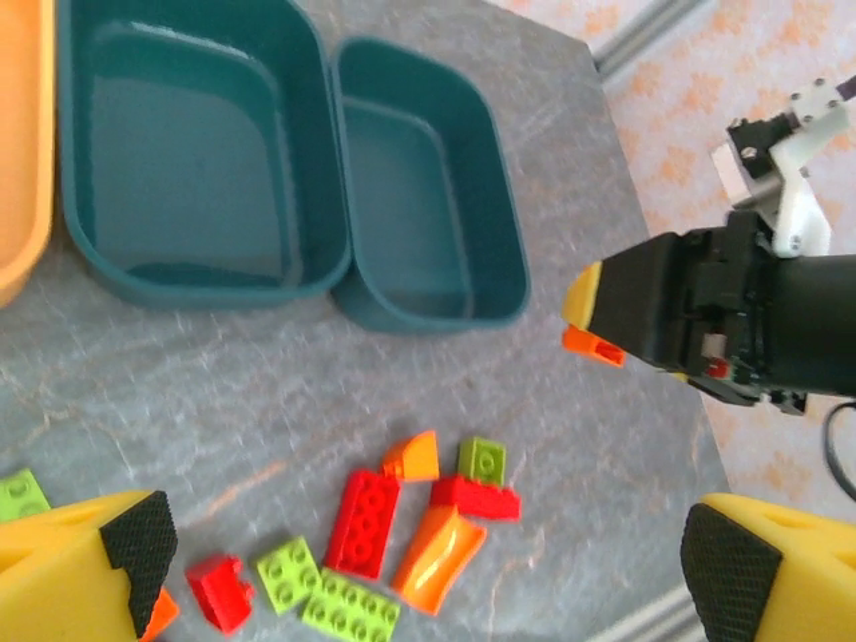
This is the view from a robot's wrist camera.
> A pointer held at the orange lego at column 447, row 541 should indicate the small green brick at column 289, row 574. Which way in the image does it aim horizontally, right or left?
left
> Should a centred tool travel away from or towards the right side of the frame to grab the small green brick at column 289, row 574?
away from
